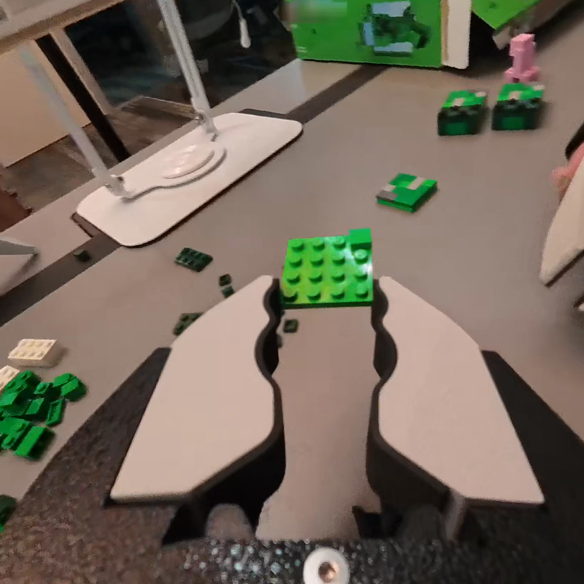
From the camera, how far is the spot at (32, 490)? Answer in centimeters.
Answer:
Approximately 6.5 centimeters.
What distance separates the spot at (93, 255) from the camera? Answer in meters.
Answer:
It's 0.363 meters away.
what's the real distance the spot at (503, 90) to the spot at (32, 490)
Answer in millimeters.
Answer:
About 391 millimeters.
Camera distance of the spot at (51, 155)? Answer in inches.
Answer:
About 122.4 inches.
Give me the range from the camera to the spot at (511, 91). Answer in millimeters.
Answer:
Depth: 311 millimeters.
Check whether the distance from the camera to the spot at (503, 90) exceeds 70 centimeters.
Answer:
No
